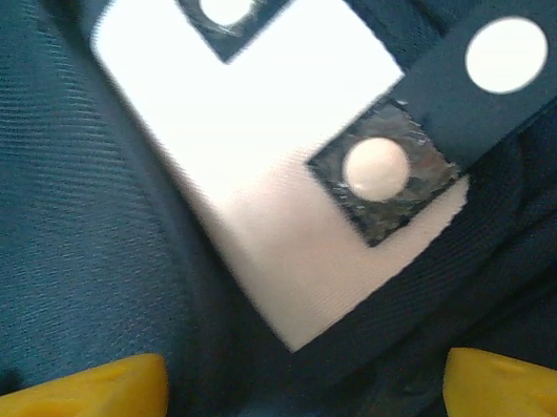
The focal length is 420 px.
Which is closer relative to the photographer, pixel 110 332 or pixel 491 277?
pixel 491 277

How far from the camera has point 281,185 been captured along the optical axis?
98mm

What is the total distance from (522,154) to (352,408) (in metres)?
0.07

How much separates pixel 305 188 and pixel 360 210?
1.4 cm

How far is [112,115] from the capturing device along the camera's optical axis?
0.12 metres

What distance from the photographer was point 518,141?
0.265 feet

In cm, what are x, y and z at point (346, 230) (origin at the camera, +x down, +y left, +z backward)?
(0.5, -1.5, -9.1)

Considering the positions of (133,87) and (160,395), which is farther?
(133,87)

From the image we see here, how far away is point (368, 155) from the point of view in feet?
0.29

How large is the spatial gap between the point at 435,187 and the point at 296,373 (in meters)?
0.05

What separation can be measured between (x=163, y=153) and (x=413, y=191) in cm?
6.5

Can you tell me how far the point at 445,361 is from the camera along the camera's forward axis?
0.289 ft

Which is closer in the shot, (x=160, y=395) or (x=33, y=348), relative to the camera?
(x=160, y=395)

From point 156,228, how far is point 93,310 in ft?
0.09

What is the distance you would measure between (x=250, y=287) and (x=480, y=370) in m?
0.05

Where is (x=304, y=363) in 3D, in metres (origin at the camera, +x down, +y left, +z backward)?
(0.036, -0.006, -0.095)

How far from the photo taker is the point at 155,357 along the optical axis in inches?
3.49

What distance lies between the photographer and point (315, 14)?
98 mm

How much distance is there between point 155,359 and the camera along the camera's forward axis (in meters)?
0.09

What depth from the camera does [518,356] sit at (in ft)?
0.27

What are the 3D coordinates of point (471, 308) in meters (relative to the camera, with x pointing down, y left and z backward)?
(0.021, -0.040, -0.084)
